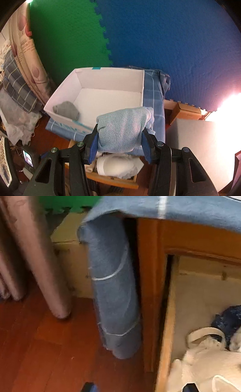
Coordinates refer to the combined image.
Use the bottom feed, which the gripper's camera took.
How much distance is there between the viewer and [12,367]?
59.2 centimetres

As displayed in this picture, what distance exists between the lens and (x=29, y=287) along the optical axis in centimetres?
80.5

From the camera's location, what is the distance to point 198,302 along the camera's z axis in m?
0.348

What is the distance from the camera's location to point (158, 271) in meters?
0.265

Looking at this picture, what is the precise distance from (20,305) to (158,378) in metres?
0.695

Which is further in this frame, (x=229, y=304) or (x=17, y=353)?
(x=17, y=353)

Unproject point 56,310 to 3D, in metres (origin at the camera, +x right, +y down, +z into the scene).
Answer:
(-0.196, 0.045, 0.631)

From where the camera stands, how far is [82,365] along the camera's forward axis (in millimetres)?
573

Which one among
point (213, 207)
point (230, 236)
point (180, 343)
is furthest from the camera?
point (180, 343)

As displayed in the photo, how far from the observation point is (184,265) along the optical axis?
1.243ft

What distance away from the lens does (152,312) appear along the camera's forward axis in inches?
13.00

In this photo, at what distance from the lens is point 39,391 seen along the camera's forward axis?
1.750ft

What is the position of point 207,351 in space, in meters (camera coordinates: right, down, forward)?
(0.113, 0.072, 0.251)

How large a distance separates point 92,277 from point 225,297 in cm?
25.9

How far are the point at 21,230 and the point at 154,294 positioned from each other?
331 mm

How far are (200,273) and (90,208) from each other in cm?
45.6

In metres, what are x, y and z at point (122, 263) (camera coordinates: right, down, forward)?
(0.002, -0.033, 0.222)

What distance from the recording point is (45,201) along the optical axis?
2.253ft

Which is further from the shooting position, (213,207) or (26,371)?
(26,371)

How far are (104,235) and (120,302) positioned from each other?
10.2cm

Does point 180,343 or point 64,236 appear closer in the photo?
point 180,343

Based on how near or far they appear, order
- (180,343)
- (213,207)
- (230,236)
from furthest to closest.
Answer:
1. (180,343)
2. (230,236)
3. (213,207)

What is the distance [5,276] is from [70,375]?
0.413 meters
